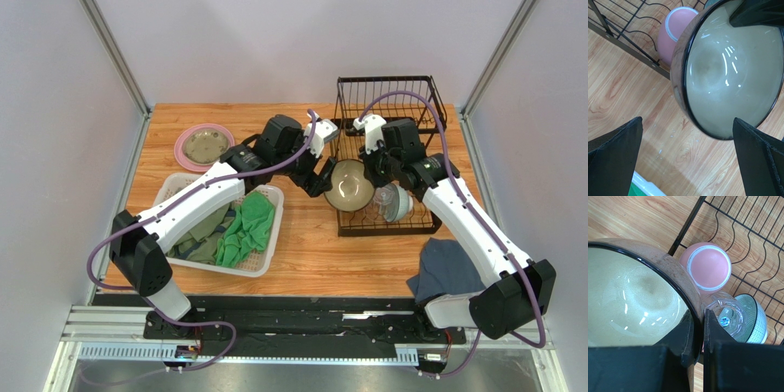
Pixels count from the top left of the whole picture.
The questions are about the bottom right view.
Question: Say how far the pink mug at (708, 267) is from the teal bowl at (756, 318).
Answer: Roughly 10.6 centimeters.

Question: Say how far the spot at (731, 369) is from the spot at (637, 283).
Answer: Roughly 15.5 centimeters.

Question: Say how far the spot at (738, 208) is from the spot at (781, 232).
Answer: Roughly 9.9 centimeters.

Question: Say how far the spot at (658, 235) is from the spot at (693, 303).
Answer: Roughly 26.5 centimeters.

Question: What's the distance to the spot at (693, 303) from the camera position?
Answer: Roughly 10.9 centimeters.

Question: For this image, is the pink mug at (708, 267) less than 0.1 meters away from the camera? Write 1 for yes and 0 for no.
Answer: 0

